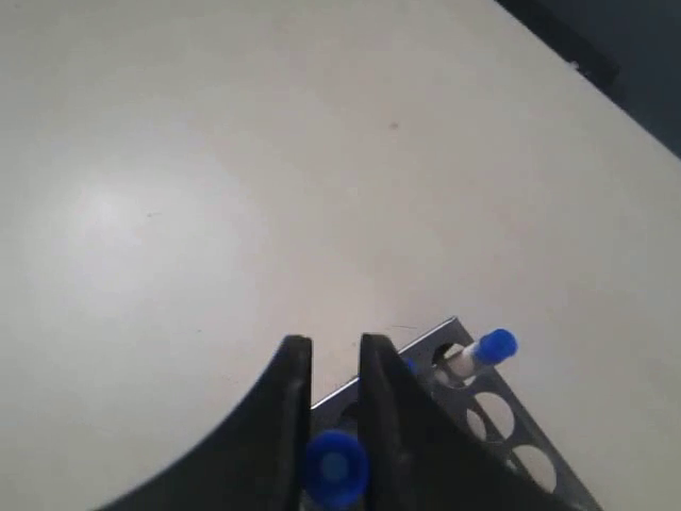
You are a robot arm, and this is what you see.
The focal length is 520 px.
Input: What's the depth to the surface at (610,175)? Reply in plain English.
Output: The surface at (610,175) lies at roughly 427 millimetres from the camera.
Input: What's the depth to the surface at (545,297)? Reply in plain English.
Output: The surface at (545,297) lies at roughly 365 millimetres from the camera.
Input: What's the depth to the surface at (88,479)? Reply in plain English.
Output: The surface at (88,479) lies at roughly 282 millimetres from the camera.
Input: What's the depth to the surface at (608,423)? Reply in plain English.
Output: The surface at (608,423) lies at roughly 324 millimetres from the camera.
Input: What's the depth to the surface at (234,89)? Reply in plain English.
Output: The surface at (234,89) lies at roughly 441 millimetres from the camera.
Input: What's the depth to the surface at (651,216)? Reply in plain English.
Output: The surface at (651,216) lies at roughly 409 millimetres from the camera.
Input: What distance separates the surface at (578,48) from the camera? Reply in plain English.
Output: The scene depth at the surface at (578,48) is 738 millimetres.
